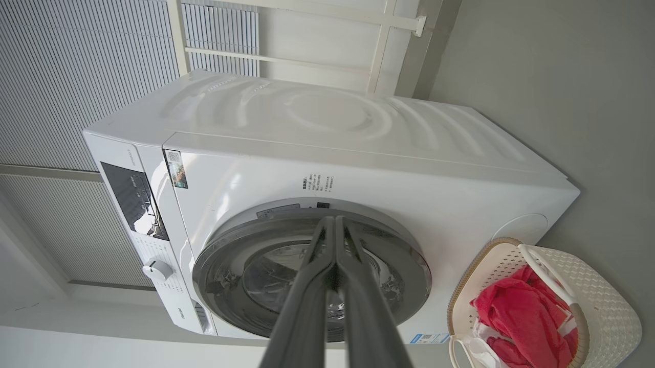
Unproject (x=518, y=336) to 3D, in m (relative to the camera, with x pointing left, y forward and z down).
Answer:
(-0.312, 0.395, 0.248)

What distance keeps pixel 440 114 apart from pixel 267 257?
54.2 cm

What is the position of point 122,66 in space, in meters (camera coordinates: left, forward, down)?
(0.918, 1.094, -0.528)

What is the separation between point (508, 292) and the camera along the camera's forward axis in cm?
44.9

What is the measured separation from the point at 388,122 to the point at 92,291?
2435 mm

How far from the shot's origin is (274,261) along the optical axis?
0.52m

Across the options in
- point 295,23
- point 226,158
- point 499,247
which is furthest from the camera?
point 295,23

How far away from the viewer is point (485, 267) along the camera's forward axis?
493 millimetres

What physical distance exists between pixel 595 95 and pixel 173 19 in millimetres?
1269

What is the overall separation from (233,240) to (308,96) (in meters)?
0.39

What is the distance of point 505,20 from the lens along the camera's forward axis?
0.64 meters

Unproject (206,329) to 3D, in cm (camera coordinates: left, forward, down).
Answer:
(32.0, 65.9, 39.0)

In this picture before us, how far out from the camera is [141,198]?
0.42 m

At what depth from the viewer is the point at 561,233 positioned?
449 millimetres

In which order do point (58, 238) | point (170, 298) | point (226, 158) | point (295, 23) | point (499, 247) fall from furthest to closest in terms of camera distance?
point (58, 238) → point (295, 23) → point (170, 298) → point (499, 247) → point (226, 158)

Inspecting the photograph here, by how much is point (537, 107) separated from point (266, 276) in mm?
690

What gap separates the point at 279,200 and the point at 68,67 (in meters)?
1.41

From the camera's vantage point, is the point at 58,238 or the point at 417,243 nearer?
the point at 417,243

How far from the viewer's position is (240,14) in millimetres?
1008

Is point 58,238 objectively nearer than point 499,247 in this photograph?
No

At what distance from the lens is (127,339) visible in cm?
158.0

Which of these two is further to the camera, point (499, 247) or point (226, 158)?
point (499, 247)

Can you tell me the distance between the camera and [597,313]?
304 millimetres
